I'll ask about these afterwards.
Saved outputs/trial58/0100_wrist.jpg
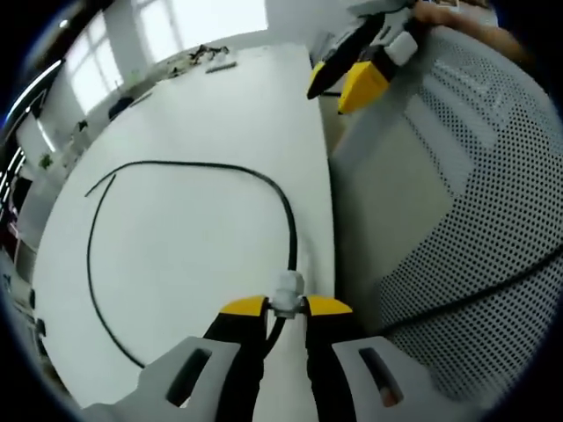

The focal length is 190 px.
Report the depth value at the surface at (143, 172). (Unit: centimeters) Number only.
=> 29.3
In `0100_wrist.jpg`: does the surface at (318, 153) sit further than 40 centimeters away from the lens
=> no
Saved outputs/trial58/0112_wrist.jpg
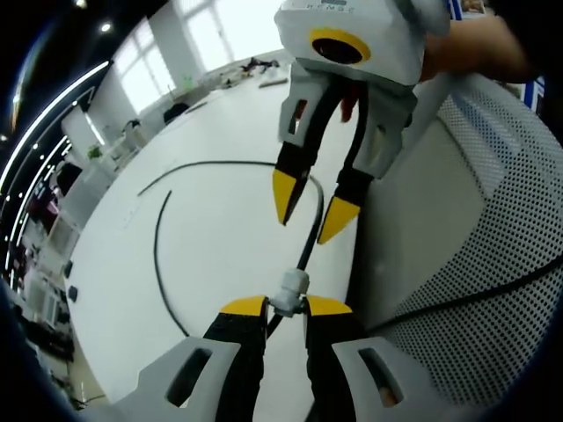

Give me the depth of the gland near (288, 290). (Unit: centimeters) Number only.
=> 11.6
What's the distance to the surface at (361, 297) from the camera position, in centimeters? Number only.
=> 18.7
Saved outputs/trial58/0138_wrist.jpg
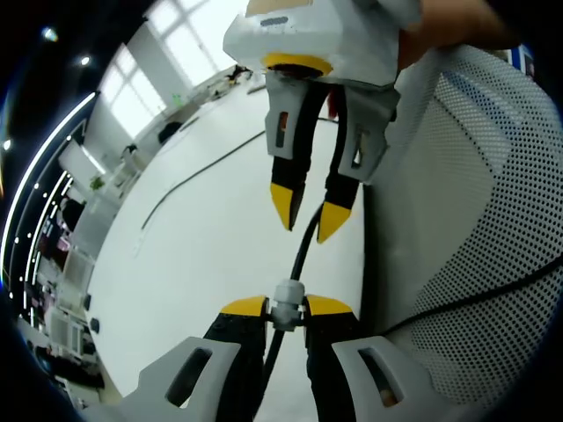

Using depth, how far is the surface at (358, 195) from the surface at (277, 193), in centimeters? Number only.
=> 16.4
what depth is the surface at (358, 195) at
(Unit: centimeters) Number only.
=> 26.0
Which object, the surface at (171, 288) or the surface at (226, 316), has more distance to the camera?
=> surface at (171, 288)
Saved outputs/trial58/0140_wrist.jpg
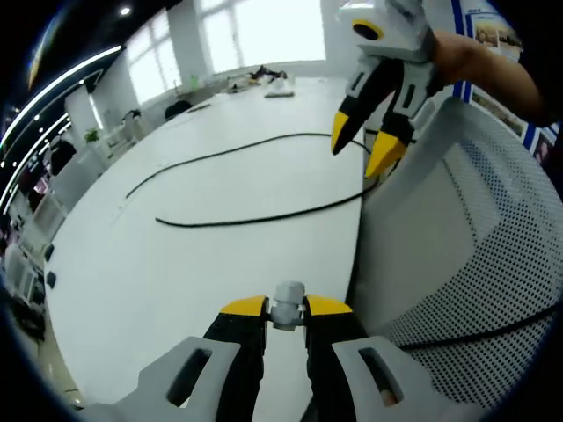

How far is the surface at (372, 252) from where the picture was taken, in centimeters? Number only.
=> 24.4
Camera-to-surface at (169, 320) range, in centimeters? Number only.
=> 19.5
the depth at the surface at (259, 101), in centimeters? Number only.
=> 86.6
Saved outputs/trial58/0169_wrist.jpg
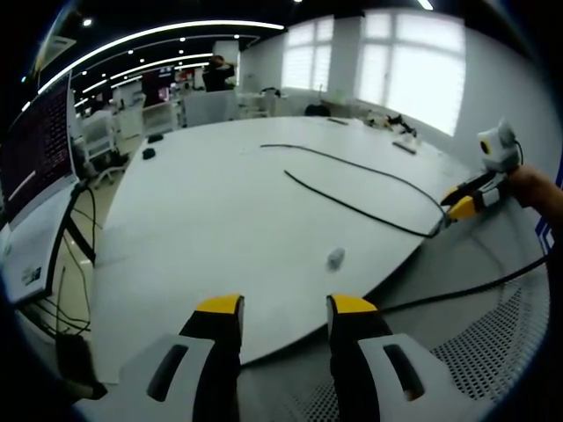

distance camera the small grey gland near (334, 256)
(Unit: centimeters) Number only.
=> 28.9
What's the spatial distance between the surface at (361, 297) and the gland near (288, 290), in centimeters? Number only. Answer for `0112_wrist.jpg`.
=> 12.1
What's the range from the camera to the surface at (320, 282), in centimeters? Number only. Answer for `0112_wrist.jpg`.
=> 21.1
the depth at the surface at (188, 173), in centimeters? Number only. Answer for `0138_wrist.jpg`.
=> 54.0
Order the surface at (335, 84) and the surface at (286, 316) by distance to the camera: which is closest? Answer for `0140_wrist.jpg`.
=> surface at (286, 316)
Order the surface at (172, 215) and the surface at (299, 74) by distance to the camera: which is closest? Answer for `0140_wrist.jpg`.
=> surface at (172, 215)
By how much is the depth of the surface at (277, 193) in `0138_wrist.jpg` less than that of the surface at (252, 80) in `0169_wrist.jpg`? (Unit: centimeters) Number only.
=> 422.1
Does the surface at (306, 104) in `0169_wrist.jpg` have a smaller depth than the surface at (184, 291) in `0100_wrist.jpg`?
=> no
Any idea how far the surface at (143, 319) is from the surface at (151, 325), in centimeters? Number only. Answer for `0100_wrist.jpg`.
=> 1.6
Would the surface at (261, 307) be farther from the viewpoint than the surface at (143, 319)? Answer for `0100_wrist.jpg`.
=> no
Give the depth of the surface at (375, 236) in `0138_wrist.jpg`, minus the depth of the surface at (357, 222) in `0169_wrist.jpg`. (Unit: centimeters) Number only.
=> -15.9
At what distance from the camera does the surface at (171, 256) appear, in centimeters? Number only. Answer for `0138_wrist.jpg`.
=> 34.5
